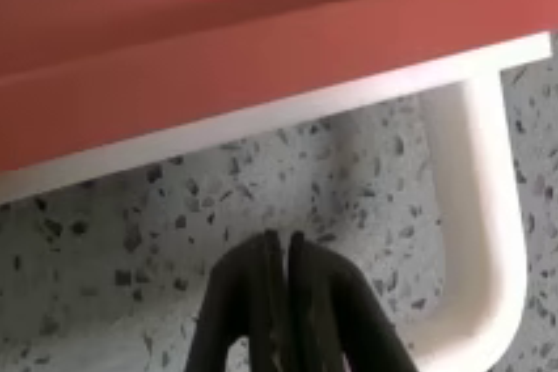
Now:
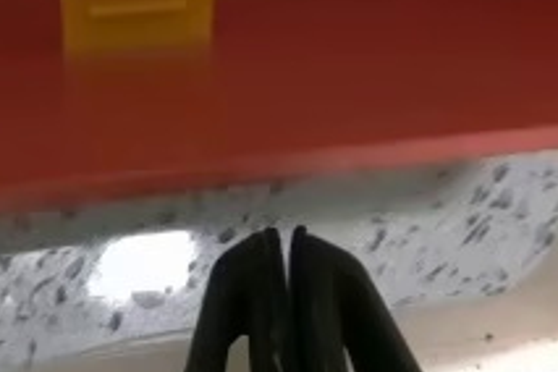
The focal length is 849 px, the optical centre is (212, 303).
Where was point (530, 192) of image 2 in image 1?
out of view
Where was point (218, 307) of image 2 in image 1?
on the gripper
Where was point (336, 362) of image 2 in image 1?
on the gripper
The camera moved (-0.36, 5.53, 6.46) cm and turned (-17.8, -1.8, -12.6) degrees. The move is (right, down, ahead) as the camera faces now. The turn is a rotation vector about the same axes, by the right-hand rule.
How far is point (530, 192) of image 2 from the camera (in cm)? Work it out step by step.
Match in image 1: out of view, so can't triangulate
Depth by eye ≈ 15.3 cm
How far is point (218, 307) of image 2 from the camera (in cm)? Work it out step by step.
Match in image 1: it moves with the camera, so can't triangulate
Depth by eye ≈ 10.8 cm
